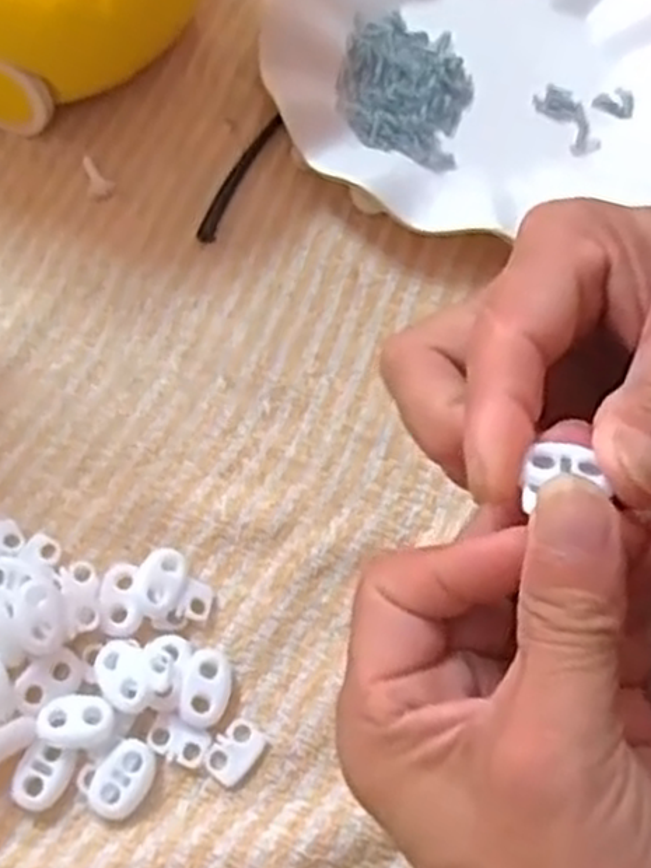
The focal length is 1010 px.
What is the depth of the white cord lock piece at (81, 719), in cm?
29.6
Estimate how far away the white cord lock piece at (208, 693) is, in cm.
30.4
